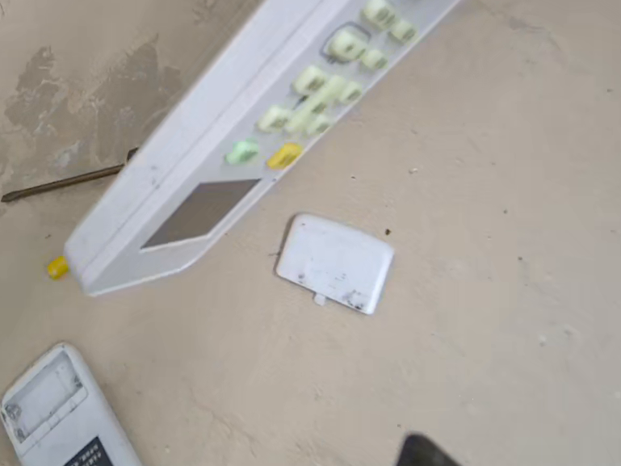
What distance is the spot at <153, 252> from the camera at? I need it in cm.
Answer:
approximately 13.5 cm
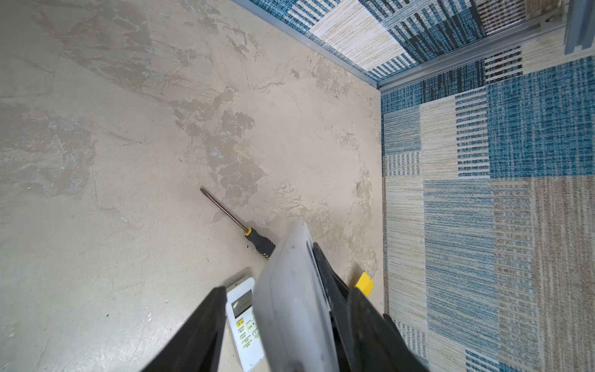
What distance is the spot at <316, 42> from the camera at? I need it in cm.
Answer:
approximately 51.1 cm
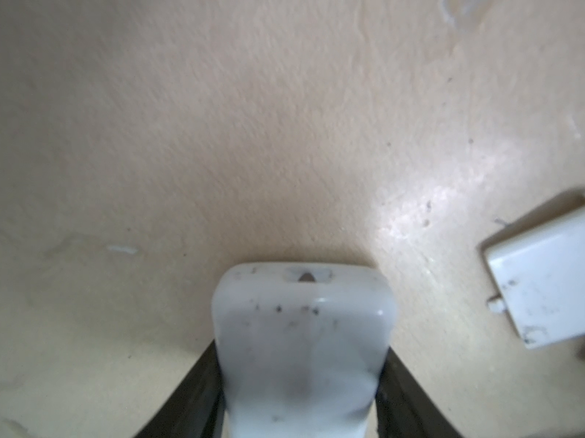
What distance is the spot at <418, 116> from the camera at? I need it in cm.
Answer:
approximately 6.1 cm
